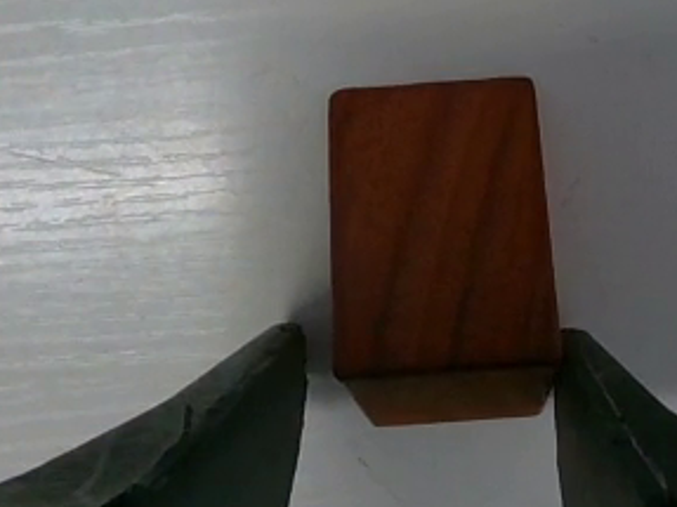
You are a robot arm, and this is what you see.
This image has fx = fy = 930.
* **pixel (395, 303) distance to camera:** 0.129 metres
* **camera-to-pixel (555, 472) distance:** 0.161 metres
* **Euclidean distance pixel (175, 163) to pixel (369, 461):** 0.061 metres
